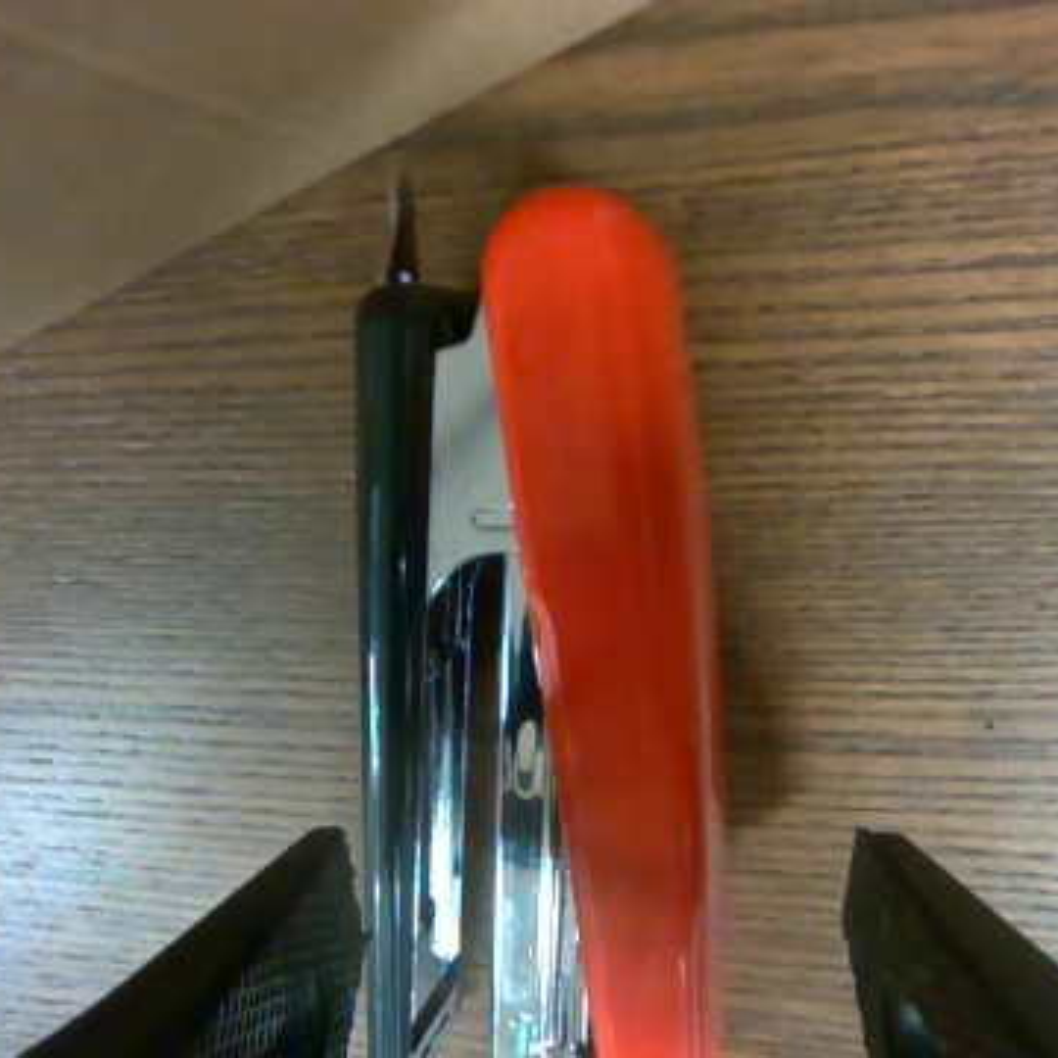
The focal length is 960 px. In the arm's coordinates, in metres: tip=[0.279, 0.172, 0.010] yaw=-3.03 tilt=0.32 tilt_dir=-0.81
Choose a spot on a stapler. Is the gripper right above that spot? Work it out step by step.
Stapler: pixel (595, 589)
Spot straight below the gripper: (607, 873)
Offset right in the picture ~ -0.002 m
Offset up in the picture ~ 0.029 m
Picture right, in the arm's axes = (cos(yaw), sin(yaw)) = (cos(-3.03), sin(-3.03)) = (-0.994, -0.111)
Picture up, in the arm's axes = (-sin(yaw), cos(yaw)) = (0.111, -0.994)
Move = offset right * picture right + offset up * picture up = -0.002 * (-0.994, -0.111) + 0.029 * (0.111, -0.994) = (0.005, -0.029) m
Target = tip + move = (0.279, 0.172) + (0.005, -0.029) = (0.284, 0.143) m
Distance to move = sqrt(0.005**2 + (-0.029)**2) = 0.029 m
Lined up (within 0.02 m)? 0.029 >= 0.02, so no
